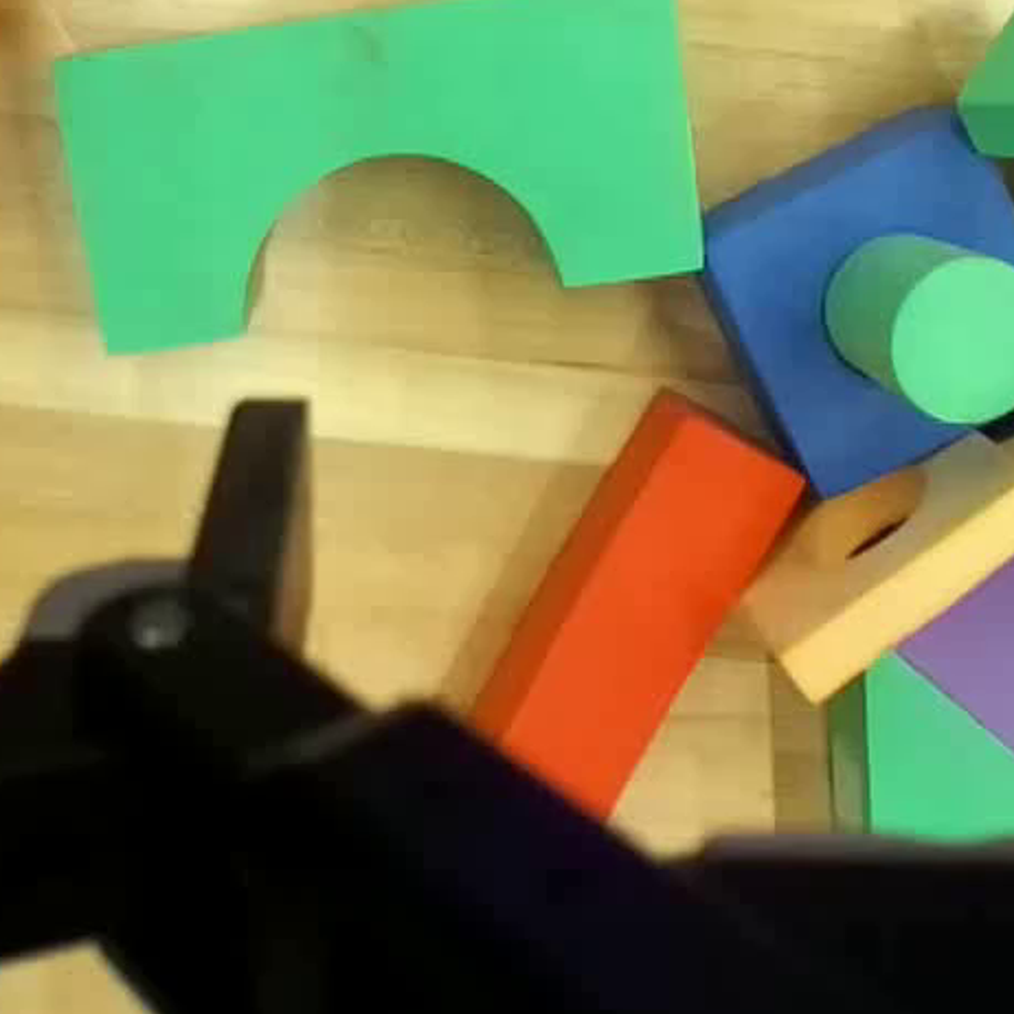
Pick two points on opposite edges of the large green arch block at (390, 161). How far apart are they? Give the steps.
Actual size ≈ 15.1 cm
Endpoints: (75, 207), (687, 118)
Apparent size = √((687 − 75)² + (207 − 118)²) = 618 px
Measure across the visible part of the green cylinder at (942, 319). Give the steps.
Actual size ≈ 3.6 cm
Endpoints: (896, 389), (985, 255)
Apparent size = √((985 − 896)² + (389 − 255)²) = 161 px
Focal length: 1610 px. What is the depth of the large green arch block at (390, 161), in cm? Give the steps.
Distance from the camera = focal length × actual size ÷ apparent size = 1610 × 15.1 ÷ 618 = 39.3 cm
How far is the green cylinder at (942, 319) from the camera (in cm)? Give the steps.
Distance from the camera = focal length × actual size ÷ apparent size = 1610 × 3.6 ÷ 161 = 36.0 cm
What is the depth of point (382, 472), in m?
0.444
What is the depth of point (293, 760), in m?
0.092
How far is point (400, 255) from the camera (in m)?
0.436
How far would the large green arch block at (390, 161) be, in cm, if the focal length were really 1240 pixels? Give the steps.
Distance from the camera = focal length × actual size ÷ apparent size = 1240 × 15.1 ÷ 618 = 30.3 cm
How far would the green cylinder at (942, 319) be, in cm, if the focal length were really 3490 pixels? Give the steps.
Distance from the camera = focal length × actual size ÷ apparent size = 3490 × 3.6 ÷ 161 = 78.0 cm
